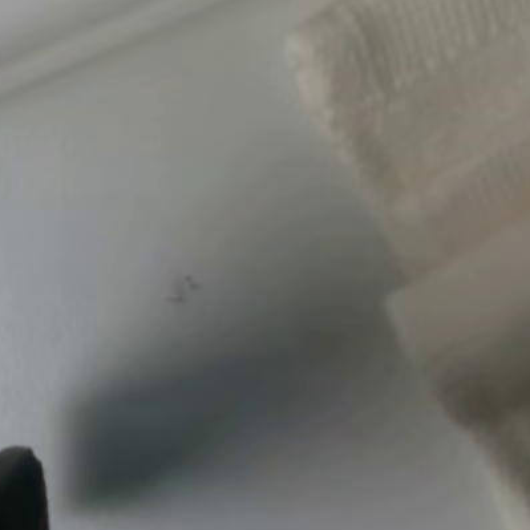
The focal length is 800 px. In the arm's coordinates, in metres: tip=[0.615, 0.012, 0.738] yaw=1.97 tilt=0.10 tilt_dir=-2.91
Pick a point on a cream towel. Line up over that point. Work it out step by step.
Cream towel: at (520, 181)
Going straight down, the gripper lands at: (296, 474)
Error right in the image ≈ 0.030 m
Error up in the image ≈ 0.045 m
Image right, in the arm's axes = (cos(yaw), sin(yaw)) = (cos(1.97), sin(1.97)) = (-0.389, 0.921)
Image up, in the arm's axes = (-sin(yaw), cos(yaw)) = (-0.921, -0.389)
Move = error right × image right + error up × image up = 0.030 × (-0.389, 0.921) + 0.045 × (-0.921, -0.389) = (-0.053, 0.010) m
Target = tip + move = (0.615, 0.012) + (-0.053, 0.010) = (0.562, 0.022) m
Distance to move = √((-0.053)² + 0.010²) = 0.054 m
Lined up to begin with (within 0.02 m)? 0.054 ≥ 0.02, so no
